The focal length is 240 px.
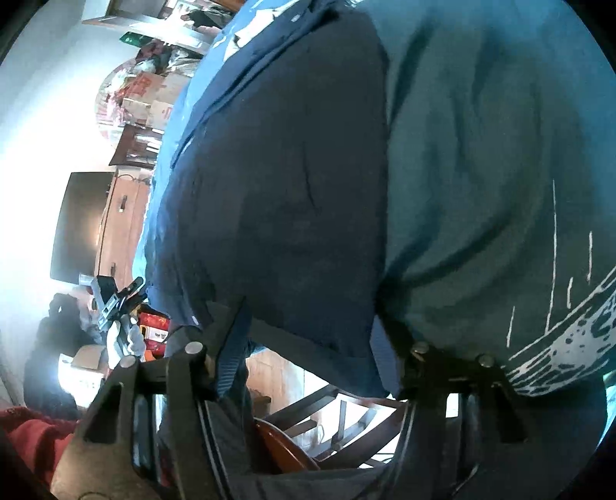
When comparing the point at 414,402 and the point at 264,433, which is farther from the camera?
the point at 264,433

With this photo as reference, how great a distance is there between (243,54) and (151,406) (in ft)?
1.602

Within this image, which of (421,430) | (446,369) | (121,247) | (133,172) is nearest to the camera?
(421,430)

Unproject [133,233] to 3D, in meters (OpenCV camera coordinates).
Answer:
(-1.140, -0.097, 1.277)

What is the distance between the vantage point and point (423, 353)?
0.239 ft

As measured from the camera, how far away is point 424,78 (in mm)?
113

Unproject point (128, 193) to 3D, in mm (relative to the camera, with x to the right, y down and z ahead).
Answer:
(-1220, -377, 1281)

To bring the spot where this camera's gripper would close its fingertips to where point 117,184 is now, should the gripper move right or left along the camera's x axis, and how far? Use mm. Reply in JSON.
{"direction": "left", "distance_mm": 1314}

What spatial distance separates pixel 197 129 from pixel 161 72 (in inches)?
86.21

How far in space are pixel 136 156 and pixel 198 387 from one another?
2284mm

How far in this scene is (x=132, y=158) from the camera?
1574 mm

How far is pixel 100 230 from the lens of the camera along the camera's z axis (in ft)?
3.754

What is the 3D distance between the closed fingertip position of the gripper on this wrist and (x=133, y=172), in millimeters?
2170

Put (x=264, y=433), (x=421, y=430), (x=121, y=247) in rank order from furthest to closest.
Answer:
(x=121, y=247) > (x=264, y=433) > (x=421, y=430)

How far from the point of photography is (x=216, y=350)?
77 millimetres

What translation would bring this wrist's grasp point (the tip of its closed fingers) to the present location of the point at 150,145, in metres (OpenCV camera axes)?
(-1.383, -0.944, 1.519)

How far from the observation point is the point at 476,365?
0.062 metres

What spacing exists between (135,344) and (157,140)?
193.3 centimetres

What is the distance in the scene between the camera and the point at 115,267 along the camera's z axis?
1165 mm

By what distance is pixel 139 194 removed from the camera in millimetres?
1331

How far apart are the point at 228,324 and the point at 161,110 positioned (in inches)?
85.91

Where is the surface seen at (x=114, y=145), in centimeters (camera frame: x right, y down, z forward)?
(-173.0, -92.6, 149.1)

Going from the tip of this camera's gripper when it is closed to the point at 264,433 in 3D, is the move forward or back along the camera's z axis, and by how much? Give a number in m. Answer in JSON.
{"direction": "forward", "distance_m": 0.110}

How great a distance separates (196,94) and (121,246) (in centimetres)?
114.3

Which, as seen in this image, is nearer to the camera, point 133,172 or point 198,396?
point 198,396

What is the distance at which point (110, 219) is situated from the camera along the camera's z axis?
3.886 feet

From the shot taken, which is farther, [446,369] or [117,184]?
[117,184]
